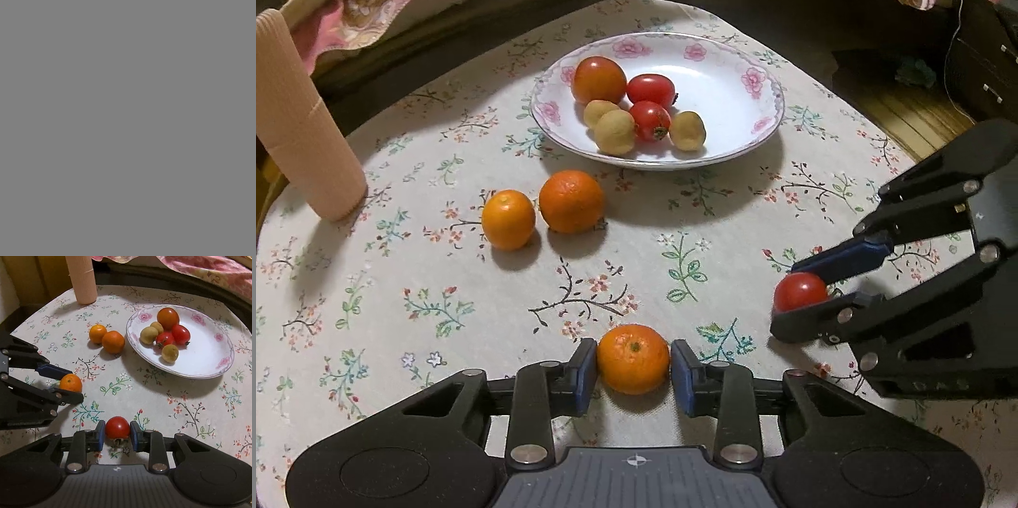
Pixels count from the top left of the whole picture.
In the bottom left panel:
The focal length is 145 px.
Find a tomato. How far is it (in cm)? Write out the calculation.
Pixel: (117, 427)
Edge pixels: (106, 437), (127, 422)
Apparent size = sqrt((127 - 106)^2 + (437 - 422)^2) = 26 px
Real size ≈ 2.5 cm
Depth = focal length * real size / apparent size = 145 * 2.5 / 26 = 13.9 cm
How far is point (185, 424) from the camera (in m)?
0.162
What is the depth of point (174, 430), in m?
0.161
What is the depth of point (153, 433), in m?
0.094
